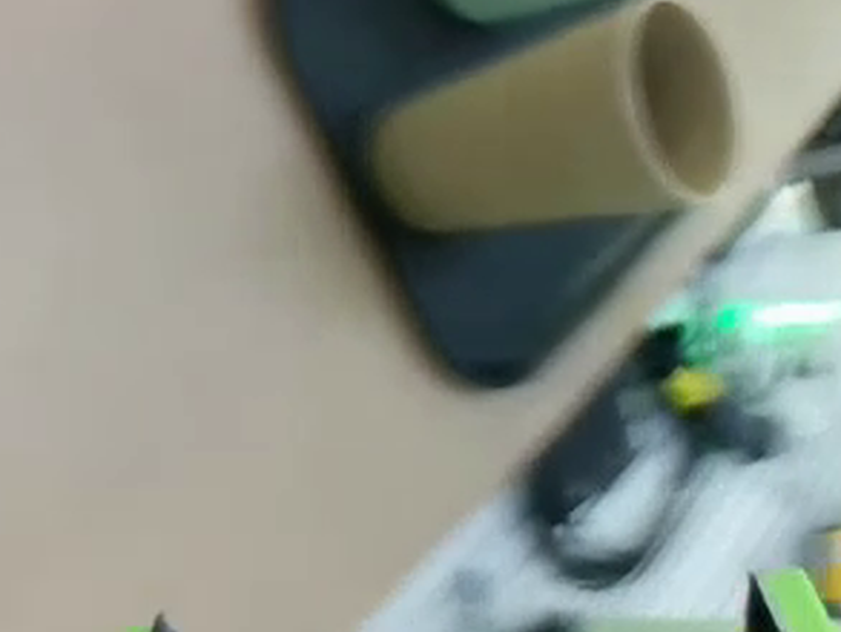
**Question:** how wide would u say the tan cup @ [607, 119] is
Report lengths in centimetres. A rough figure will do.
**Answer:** 7 cm

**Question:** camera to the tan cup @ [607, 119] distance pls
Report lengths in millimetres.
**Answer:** 386 mm

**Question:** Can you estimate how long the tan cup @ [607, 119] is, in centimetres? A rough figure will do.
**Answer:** 16 cm

